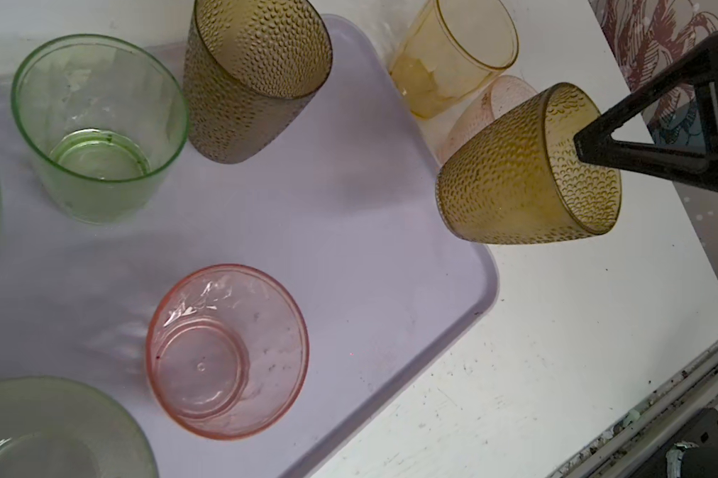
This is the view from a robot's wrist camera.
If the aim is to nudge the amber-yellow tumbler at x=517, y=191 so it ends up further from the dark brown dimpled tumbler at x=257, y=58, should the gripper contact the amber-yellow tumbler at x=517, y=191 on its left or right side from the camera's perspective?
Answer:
left
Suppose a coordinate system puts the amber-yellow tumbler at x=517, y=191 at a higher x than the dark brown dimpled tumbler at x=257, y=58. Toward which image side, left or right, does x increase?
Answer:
right
